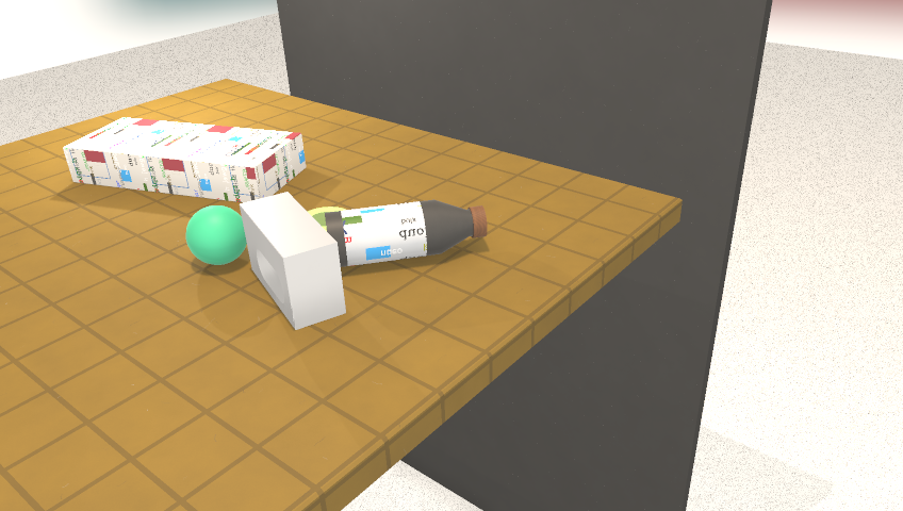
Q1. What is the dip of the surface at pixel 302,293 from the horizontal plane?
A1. ~90 degrees

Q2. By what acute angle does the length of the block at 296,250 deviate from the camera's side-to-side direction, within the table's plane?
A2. ~60 degrees

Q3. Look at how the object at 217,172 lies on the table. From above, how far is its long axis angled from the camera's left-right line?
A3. ~18 degrees

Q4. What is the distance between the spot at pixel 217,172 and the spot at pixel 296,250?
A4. ~28.4 cm

